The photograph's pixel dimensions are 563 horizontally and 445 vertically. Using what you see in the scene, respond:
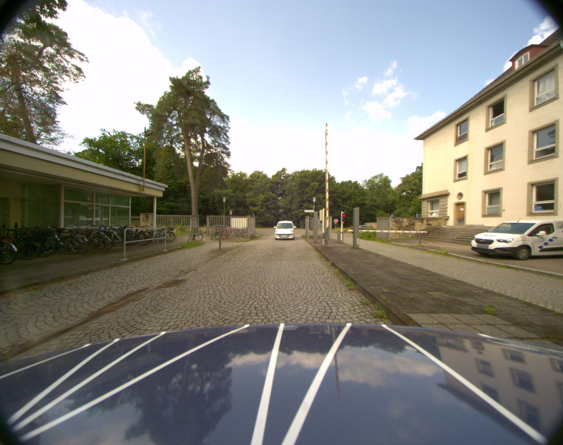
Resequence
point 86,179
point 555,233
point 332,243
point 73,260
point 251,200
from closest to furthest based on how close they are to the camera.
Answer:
point 73,260, point 86,179, point 555,233, point 332,243, point 251,200

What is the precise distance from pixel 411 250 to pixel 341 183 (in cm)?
5889

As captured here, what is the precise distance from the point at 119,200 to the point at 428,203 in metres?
28.9

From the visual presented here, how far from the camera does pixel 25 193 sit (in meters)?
9.24

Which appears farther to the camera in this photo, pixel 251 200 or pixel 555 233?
pixel 251 200

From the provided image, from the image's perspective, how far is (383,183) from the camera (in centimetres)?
7718

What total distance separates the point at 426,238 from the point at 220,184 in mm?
30111

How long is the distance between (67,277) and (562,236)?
18.7 m

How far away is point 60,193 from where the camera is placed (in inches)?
436

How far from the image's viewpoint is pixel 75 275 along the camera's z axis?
5.72 m

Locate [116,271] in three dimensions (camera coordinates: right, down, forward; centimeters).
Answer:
(-563, 159, 668)

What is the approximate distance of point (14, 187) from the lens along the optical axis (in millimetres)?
8866

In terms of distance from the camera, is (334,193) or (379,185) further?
(379,185)

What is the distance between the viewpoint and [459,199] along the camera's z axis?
732 inches

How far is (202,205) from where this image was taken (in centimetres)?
5504

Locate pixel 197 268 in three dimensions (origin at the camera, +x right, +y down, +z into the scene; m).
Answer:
(-3.27, 1.68, 7.62)

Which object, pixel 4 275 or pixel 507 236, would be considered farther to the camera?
pixel 507 236

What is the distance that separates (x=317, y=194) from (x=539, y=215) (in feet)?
152

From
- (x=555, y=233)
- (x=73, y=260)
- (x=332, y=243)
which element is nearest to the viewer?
(x=73, y=260)

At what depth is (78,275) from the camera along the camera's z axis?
5.76 m

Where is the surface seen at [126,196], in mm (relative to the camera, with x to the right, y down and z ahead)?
(-9426, -1712, 11970)

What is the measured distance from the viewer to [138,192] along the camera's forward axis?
10.9 m

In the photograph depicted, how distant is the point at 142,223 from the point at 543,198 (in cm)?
3479
